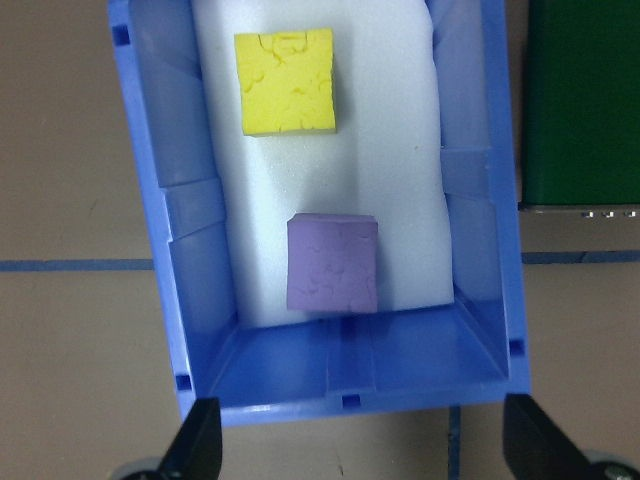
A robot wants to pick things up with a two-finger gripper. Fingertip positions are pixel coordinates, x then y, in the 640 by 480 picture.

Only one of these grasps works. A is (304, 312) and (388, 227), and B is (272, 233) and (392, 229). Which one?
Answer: B

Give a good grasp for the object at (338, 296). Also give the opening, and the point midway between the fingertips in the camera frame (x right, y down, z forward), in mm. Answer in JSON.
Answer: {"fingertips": [[275, 258], [387, 258]], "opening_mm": 80, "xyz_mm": [5, 13, 328]}

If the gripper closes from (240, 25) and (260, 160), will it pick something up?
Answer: Yes

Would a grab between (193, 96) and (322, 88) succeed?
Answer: No

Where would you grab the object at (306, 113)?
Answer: [[231, 93], [349, 89]]

